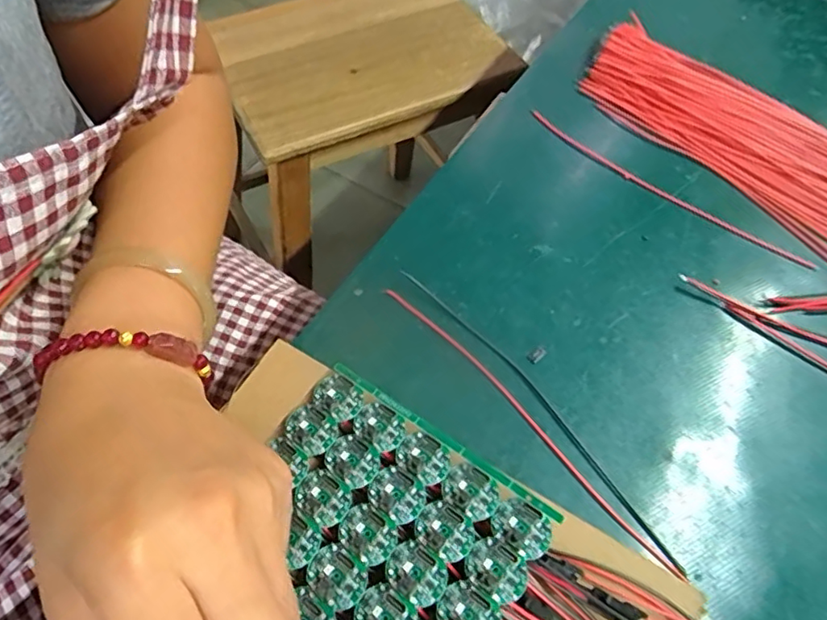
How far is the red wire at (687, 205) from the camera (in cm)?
32.6
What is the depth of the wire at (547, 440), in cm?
25.8
